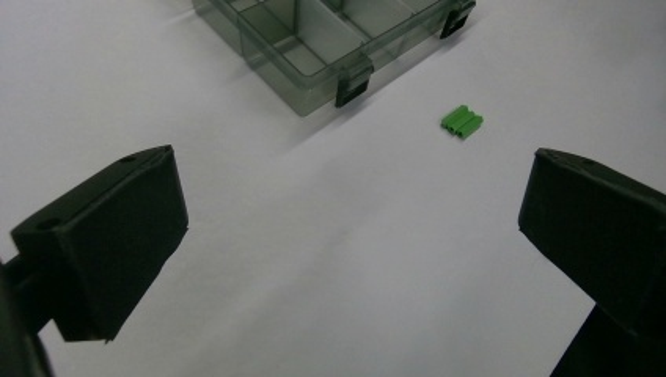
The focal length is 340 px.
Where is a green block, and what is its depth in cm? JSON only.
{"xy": [462, 121], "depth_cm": 24.0}
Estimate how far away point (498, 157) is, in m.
0.237
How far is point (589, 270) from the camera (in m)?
0.071
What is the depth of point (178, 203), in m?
0.085
